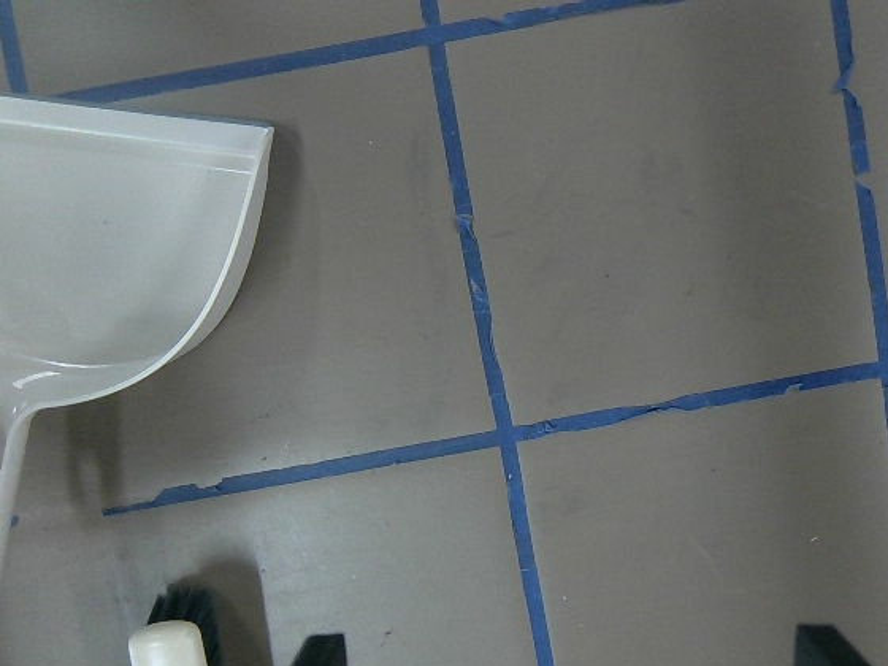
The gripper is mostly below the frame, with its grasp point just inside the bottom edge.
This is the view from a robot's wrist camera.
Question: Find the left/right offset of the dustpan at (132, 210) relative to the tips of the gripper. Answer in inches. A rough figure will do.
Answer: left: 9 inches

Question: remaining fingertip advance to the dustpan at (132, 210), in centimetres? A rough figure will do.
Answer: 29 centimetres

